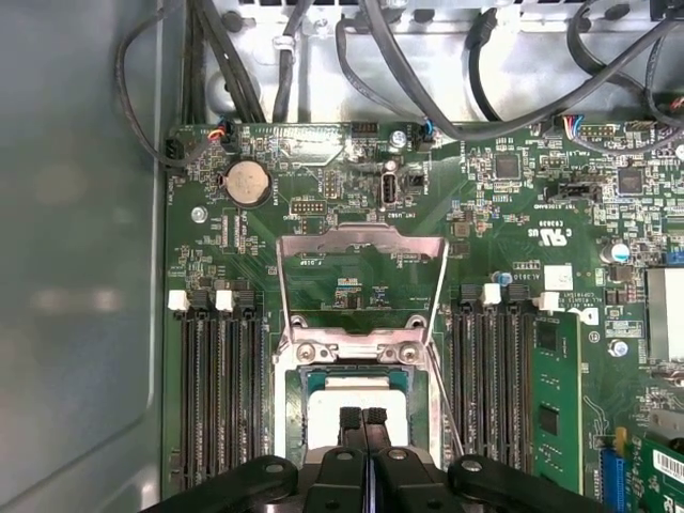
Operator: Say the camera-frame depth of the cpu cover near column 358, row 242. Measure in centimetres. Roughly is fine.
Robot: 20
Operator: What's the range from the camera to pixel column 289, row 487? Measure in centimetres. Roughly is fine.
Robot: 10
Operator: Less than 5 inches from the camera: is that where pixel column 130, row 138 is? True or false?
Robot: false
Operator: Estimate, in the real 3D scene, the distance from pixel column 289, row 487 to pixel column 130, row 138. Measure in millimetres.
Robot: 149
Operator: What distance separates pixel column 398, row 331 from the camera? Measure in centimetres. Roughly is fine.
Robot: 19
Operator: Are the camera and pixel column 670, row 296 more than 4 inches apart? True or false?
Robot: true
